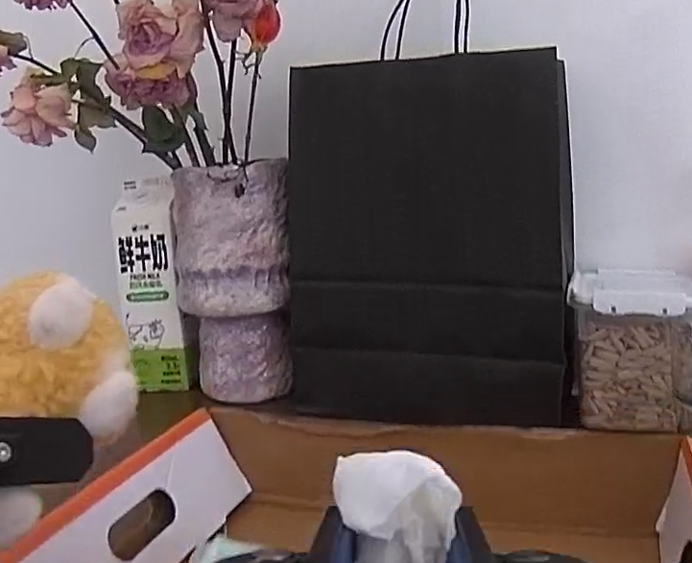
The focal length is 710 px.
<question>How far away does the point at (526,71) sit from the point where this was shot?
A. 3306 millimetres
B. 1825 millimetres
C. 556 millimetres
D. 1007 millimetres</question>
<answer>C. 556 millimetres</answer>
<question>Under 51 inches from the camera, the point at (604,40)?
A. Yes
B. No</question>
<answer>A. Yes</answer>
